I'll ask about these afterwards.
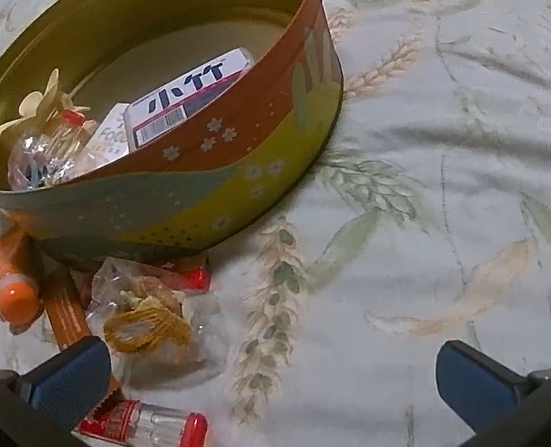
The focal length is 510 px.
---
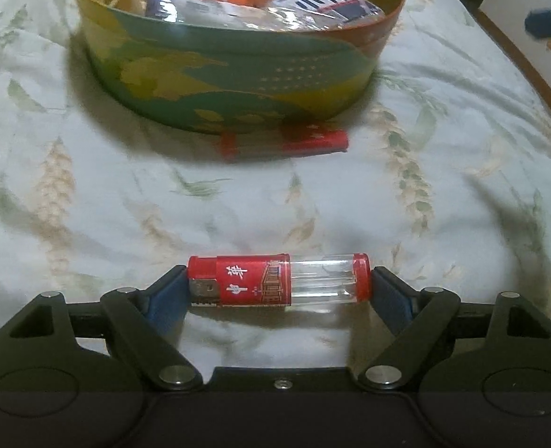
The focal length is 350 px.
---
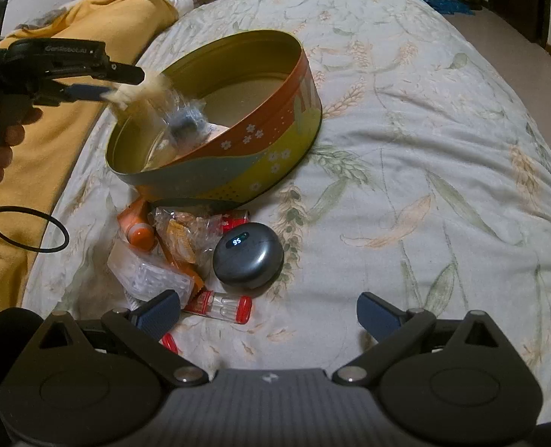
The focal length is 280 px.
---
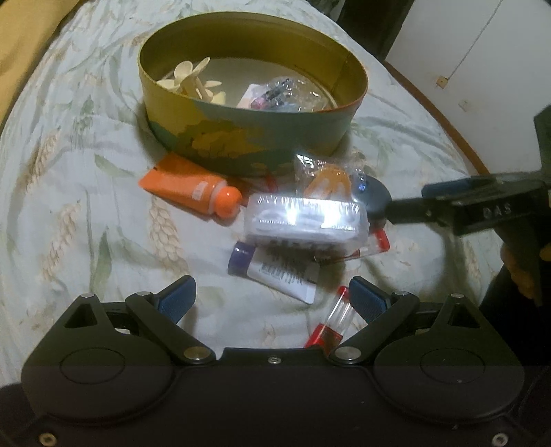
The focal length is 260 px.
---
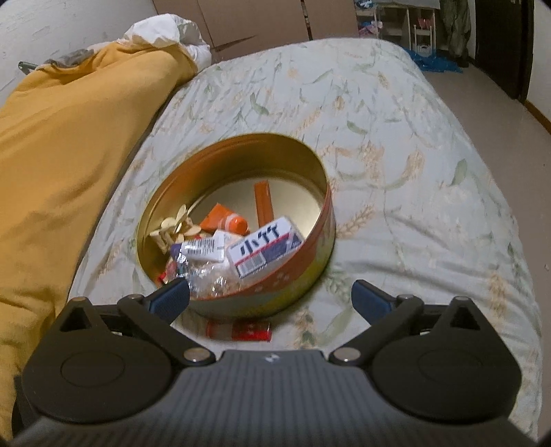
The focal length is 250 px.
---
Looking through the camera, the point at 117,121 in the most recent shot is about 540 millimetres away.
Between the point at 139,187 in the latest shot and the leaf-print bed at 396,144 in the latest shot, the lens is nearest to the leaf-print bed at 396,144 in the latest shot.
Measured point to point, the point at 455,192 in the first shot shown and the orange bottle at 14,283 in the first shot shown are 260 millimetres apart.
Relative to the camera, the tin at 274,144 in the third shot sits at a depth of 243 millimetres.
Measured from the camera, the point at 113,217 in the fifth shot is 457 millimetres away.
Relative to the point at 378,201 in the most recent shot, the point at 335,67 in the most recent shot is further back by 269 millimetres.
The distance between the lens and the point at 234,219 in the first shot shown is 281 millimetres.
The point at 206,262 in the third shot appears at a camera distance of 237 millimetres.
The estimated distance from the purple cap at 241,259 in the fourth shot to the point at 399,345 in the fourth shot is 155 millimetres.
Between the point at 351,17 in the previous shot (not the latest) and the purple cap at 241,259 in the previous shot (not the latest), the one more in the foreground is the purple cap at 241,259 in the previous shot (not the latest).
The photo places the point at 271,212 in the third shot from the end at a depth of 256 millimetres.
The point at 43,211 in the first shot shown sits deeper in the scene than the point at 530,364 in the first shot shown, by 65 millimetres.
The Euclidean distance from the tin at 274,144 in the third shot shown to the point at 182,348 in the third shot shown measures 196 millimetres.
